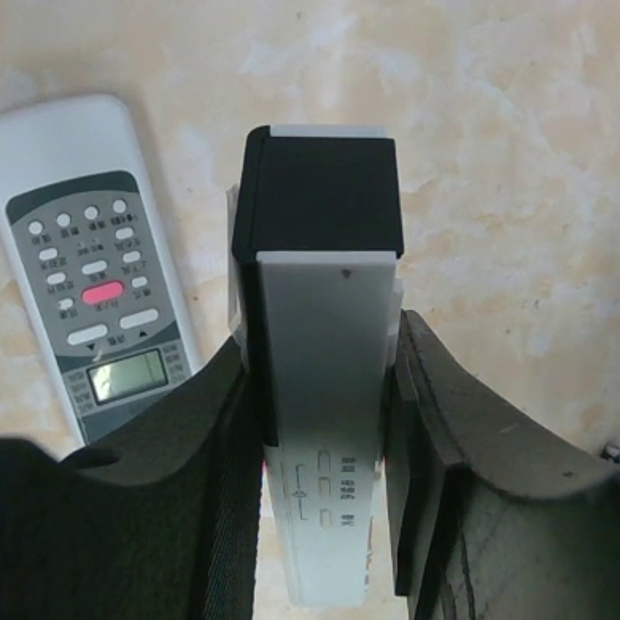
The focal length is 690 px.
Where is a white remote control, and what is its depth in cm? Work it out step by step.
Position in the image: (54, 150)
Edges: (19, 287), (164, 241)
Span in the image = √((164 - 19)² + (287 - 241)²) = 152 px
True span ≈ 5.2 cm
Distance = focal length · true span / span in the image = 690 · 5.2 / 152 = 23.6 cm
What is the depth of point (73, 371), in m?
0.25
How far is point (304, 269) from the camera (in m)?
0.09
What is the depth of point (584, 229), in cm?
32.9
